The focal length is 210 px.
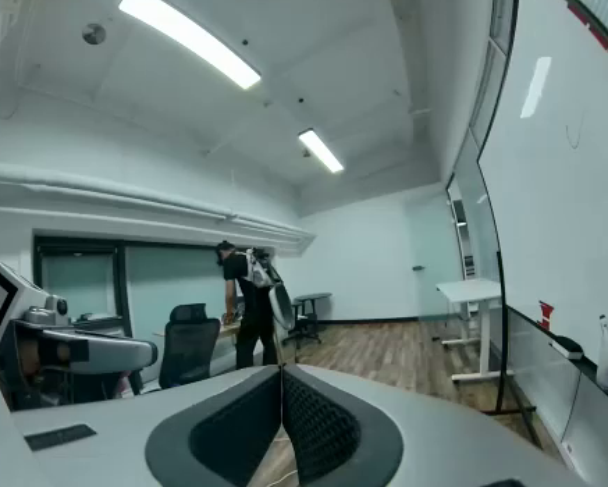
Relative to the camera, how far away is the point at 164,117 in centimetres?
209.2

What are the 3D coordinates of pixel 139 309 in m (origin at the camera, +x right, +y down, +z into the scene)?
(-1.875, 0.734, 1.928)

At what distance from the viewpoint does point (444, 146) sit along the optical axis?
2698 mm

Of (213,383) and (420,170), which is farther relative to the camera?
(420,170)

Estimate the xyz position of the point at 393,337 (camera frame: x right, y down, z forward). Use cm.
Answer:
(140.0, 142.9, 296.0)

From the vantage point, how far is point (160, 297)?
2.175 metres

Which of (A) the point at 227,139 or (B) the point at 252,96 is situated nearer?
(B) the point at 252,96

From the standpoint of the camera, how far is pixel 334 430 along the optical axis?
59mm

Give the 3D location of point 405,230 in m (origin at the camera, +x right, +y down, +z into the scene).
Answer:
(1.861, -0.258, 3.697)

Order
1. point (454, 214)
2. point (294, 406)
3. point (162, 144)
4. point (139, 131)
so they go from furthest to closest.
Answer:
point (454, 214)
point (162, 144)
point (139, 131)
point (294, 406)

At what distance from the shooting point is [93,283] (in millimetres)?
1610

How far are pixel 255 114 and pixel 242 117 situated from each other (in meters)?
0.223

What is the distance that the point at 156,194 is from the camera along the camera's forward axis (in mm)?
1761

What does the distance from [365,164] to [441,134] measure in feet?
5.471

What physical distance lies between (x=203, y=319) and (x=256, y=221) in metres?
1.680

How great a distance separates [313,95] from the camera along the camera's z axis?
2.447 metres

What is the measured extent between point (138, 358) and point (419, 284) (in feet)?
13.363

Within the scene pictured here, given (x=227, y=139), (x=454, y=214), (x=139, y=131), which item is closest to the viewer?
(x=139, y=131)

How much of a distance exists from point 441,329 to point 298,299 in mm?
2520

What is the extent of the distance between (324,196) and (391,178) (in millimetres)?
1416

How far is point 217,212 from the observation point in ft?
7.558

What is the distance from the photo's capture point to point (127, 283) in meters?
1.865
